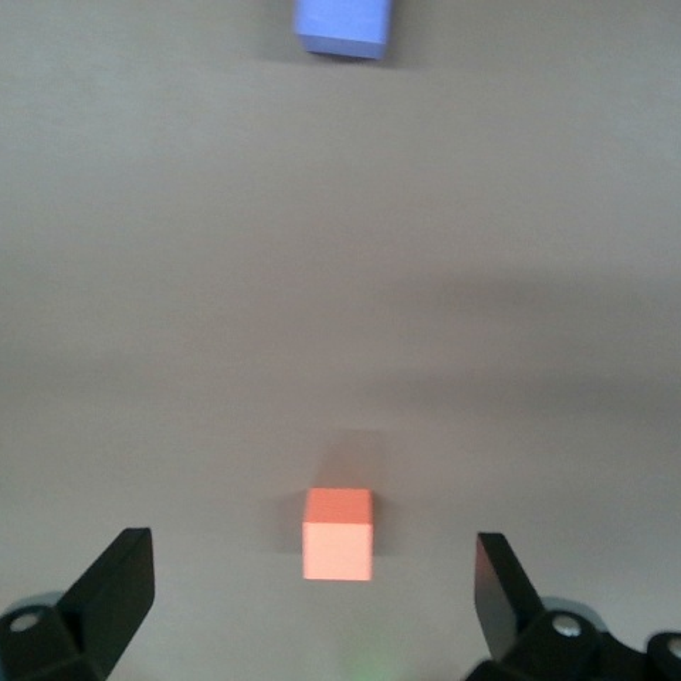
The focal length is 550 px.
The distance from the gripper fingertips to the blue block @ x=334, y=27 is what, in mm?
345 mm

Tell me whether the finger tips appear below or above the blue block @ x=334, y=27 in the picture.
below

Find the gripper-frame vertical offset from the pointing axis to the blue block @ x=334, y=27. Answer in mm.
249 mm up

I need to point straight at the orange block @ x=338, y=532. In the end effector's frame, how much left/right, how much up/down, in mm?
2 mm left and 152 mm down

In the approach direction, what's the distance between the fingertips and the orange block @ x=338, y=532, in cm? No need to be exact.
32 cm

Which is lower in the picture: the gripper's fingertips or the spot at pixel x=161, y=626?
the spot at pixel x=161, y=626

